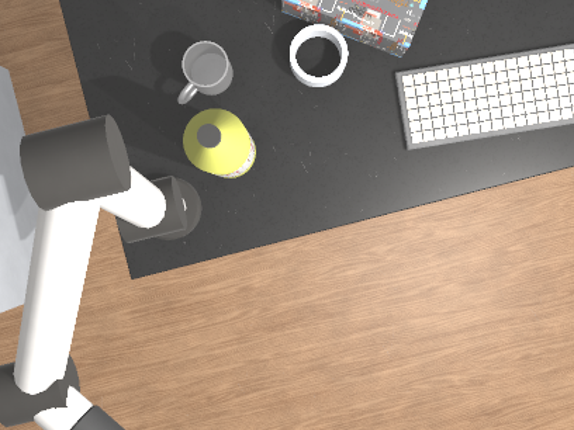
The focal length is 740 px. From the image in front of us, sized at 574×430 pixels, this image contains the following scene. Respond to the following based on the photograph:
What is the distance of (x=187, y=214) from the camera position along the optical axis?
47.33 inches

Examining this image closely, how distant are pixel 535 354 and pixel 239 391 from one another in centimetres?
75.8

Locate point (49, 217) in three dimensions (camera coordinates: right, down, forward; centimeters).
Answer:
(-24.2, 0.2, 74.6)

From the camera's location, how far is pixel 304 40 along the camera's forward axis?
122.2 centimetres

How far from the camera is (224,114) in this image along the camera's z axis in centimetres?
98.8

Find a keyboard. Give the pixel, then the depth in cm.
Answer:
(532, 90), 121.5 cm

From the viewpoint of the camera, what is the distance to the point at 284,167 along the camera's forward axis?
1235mm

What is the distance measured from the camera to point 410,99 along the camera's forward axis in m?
1.21

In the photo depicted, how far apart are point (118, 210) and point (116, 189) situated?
0.475 ft

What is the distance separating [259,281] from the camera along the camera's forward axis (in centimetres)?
188.8

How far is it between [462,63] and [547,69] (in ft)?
0.46

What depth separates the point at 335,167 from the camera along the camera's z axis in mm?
1234

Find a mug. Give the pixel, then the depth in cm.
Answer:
(206,70), 122.8 cm

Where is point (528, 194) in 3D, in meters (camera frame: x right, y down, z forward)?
(0.612, -0.052, 1.879)

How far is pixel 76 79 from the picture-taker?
1.88 metres
